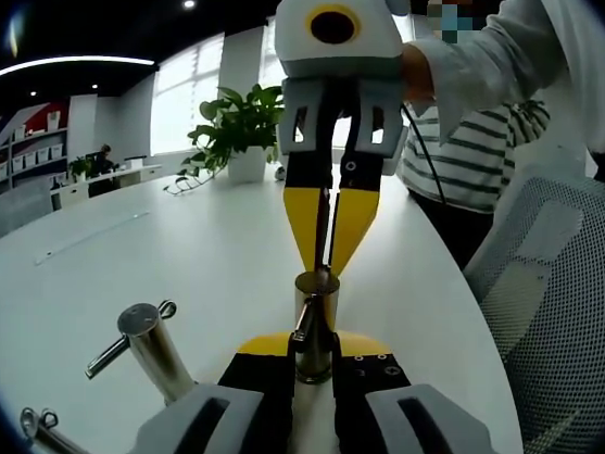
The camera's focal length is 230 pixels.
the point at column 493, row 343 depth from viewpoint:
113 millimeters
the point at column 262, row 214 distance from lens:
422 millimeters
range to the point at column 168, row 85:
2915 millimeters
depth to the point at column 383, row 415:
43 millimeters
